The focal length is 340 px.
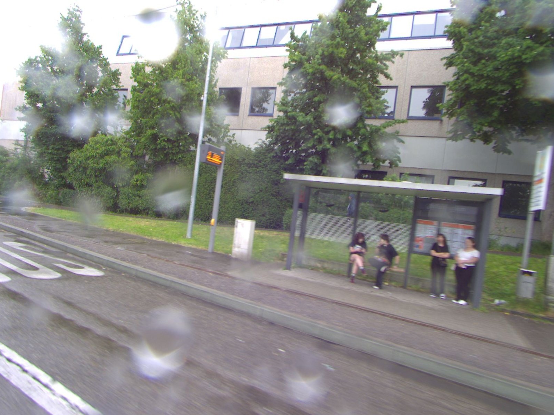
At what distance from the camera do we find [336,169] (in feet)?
51.3

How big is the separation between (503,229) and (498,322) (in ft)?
42.3

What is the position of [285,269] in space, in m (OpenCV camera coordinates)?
(0.23, 1.65, 9.49)

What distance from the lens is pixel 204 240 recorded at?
12391 mm

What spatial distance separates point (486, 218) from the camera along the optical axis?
7732 mm

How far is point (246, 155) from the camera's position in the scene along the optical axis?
1816 cm

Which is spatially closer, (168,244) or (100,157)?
(168,244)

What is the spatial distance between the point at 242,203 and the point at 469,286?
37.0 ft

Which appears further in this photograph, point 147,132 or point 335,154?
point 147,132

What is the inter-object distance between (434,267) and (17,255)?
9.52m

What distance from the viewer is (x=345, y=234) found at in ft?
32.2

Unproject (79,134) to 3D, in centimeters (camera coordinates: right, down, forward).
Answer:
(-1211, -429, 2036)

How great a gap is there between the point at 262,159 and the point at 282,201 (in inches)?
91.6

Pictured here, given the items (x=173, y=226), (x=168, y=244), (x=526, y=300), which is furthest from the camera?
(x=173, y=226)

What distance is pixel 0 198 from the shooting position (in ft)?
70.4

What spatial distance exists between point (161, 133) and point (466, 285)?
16.0 metres

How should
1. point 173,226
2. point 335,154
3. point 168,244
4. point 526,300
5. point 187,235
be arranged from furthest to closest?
point 335,154
point 173,226
point 187,235
point 168,244
point 526,300

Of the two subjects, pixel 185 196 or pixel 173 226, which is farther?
pixel 185 196

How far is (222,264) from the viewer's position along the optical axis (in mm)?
9008

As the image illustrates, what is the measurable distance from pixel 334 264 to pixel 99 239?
7265 millimetres

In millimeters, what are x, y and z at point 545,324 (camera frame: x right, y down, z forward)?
(5533, 2336, 7335)

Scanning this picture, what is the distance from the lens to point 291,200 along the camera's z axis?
17104 millimetres

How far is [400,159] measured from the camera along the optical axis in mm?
17444
